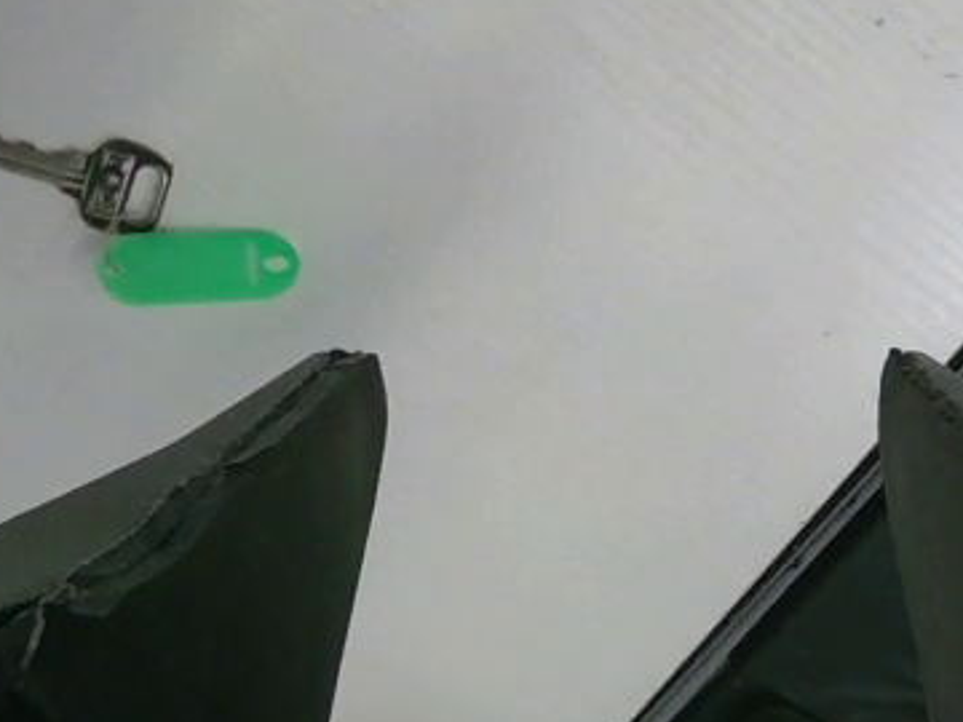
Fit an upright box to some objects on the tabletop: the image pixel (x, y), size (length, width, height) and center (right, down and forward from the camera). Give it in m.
- green key tag: [180, 266], [0.045, 0.015, 0.019], [-0.072, -0.026, 0.312] m

